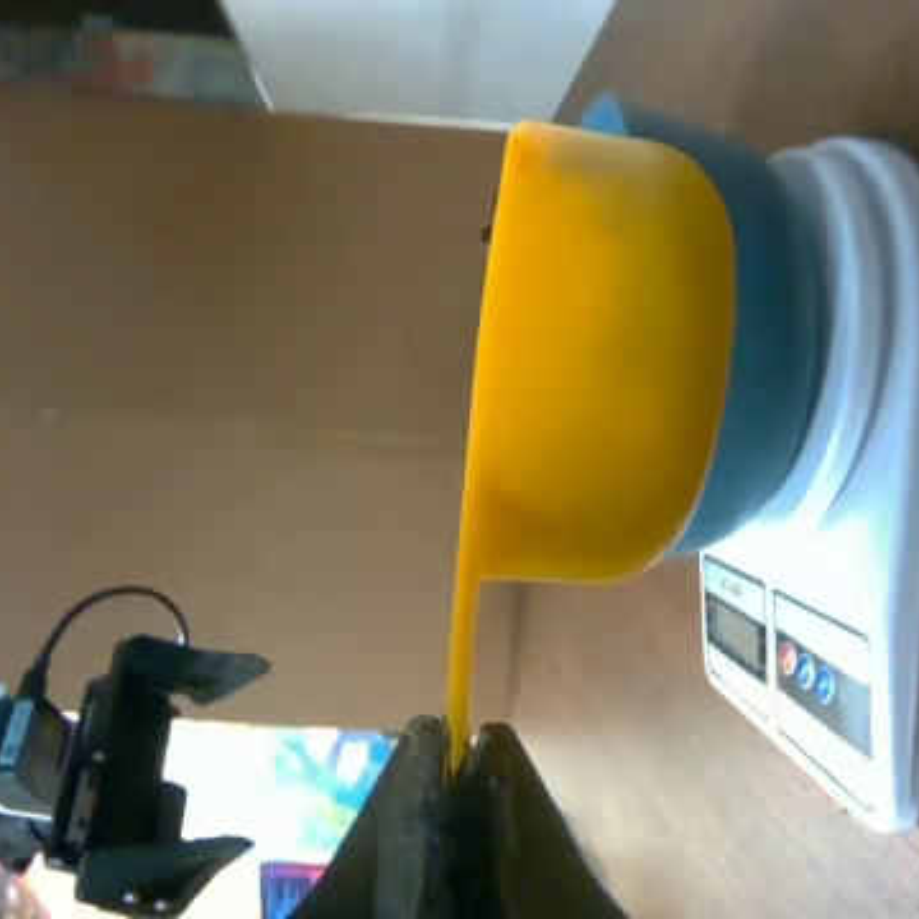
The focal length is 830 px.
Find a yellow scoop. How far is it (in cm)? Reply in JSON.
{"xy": [608, 310], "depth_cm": 10.2}
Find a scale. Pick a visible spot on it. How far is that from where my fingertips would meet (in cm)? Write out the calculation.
Where the fingertips would meet: at (471, 762), depth ~ 9.5 cm
Scale: at (823, 573), depth ~ 27.6 cm
Ahead = object depth - fingertip depth = 27.6 - 9.5 = 18.1 cm
Right of the fingertips ~ 11.7 cm
Down from the fingertips ~ 0.4 cm
Distance = sqrt(ahead**2 + right**2 + down**2) = sqrt(18.1**2 + 11.7**2 + 0.4**2) = 21.6 cm
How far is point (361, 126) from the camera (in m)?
1.086
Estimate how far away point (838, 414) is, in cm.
24.4
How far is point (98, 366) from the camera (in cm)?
107.4
